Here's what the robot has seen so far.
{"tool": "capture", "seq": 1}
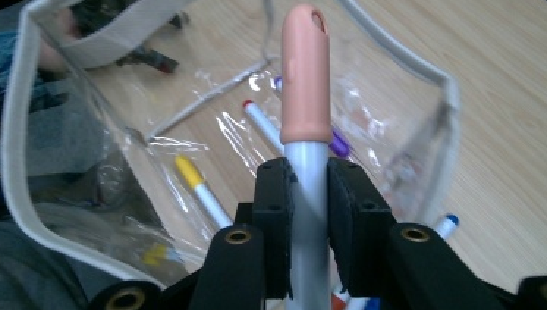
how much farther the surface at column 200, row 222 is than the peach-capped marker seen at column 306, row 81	9.2 in
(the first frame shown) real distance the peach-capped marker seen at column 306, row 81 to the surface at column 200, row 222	10.6 in
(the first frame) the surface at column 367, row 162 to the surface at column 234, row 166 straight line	6.1 in
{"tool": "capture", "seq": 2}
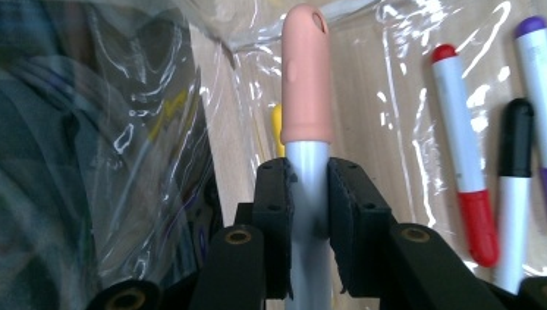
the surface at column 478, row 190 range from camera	7.3 in
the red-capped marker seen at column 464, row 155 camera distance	7.3 in
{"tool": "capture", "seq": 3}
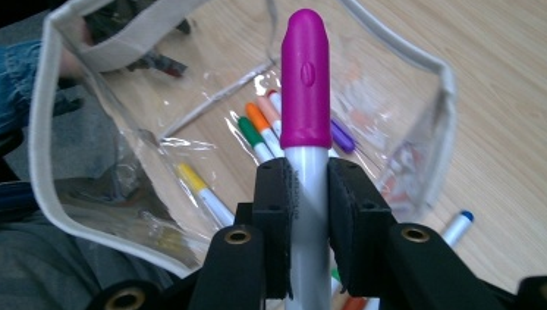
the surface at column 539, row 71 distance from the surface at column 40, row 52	25.3 in
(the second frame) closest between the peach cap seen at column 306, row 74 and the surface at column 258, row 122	the peach cap seen at column 306, row 74
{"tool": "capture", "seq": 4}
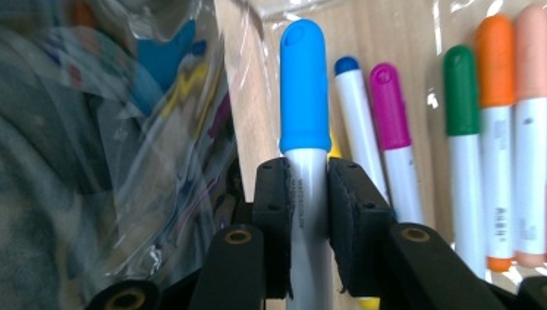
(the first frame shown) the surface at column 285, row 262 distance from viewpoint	3.0 in
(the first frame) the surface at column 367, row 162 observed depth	14.3 in
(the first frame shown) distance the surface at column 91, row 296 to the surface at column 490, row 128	19.1 in
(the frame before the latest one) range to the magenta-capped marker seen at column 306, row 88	4.5 in
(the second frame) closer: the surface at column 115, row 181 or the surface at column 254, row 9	the surface at column 254, row 9
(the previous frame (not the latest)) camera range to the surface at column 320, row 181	4.3 in
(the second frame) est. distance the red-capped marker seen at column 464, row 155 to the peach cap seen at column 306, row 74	5.1 in
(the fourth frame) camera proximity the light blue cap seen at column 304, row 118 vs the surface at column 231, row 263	the surface at column 231, row 263
